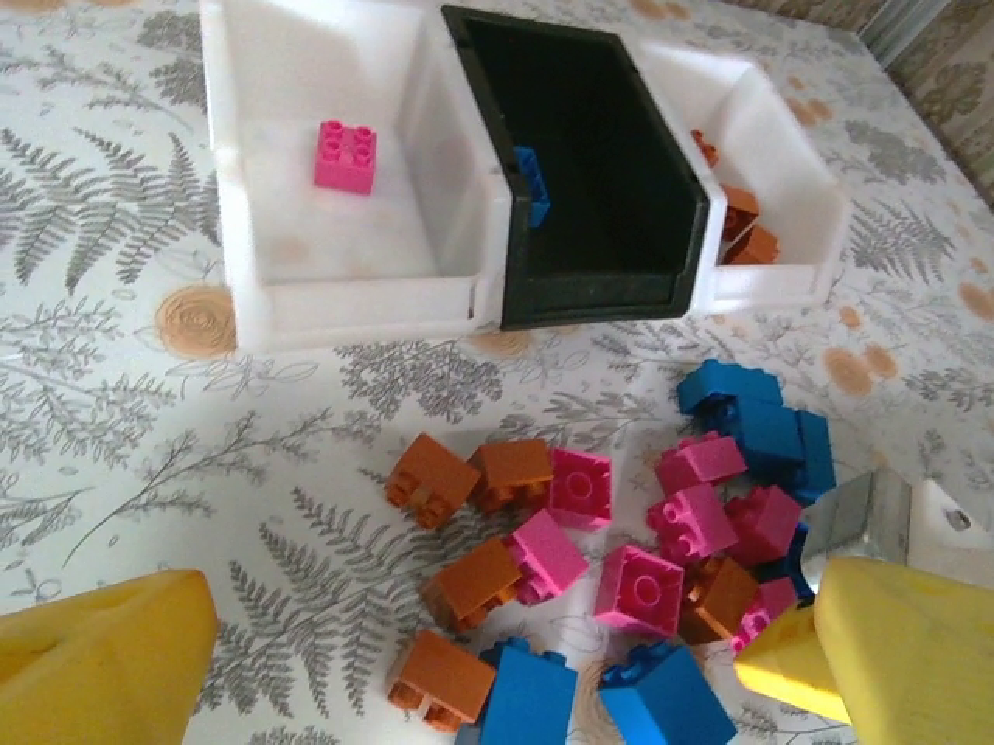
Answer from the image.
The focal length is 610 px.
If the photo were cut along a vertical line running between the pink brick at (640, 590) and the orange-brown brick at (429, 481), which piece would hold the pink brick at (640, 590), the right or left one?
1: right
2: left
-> 1
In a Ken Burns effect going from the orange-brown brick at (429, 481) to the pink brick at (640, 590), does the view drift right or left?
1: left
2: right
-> 2
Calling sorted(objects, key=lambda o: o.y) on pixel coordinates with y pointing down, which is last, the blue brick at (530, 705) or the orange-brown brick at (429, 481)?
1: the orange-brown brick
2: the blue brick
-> 2
